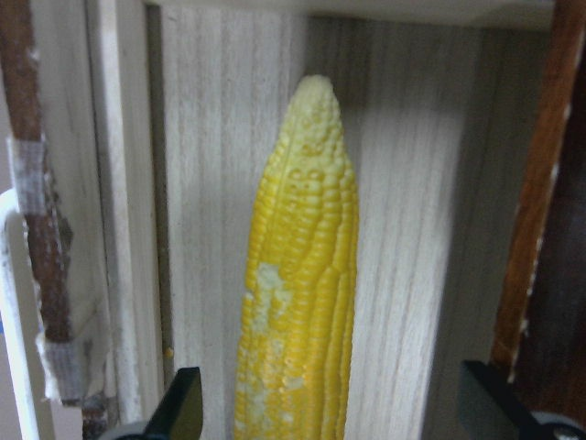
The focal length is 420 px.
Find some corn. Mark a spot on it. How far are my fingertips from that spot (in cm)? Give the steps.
Where the fingertips would meet: pixel (328, 374), depth: about 16.0 cm
Corn: pixel (298, 304), depth: about 13.3 cm
Forward = object depth - fingertip depth = 13.3 - 16.0 = -2.7 cm
Right of the fingertips: about -1.2 cm
Down from the fingertips: about -3.1 cm
Distance = sqrt(forward^2 + right^2 + down^2) = sqrt((-2.7)^2 + (-1.2)^2 + (-3.1)^2) = 4.3 cm
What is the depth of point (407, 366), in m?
0.217
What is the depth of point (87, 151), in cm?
13.5
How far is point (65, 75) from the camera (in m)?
0.118
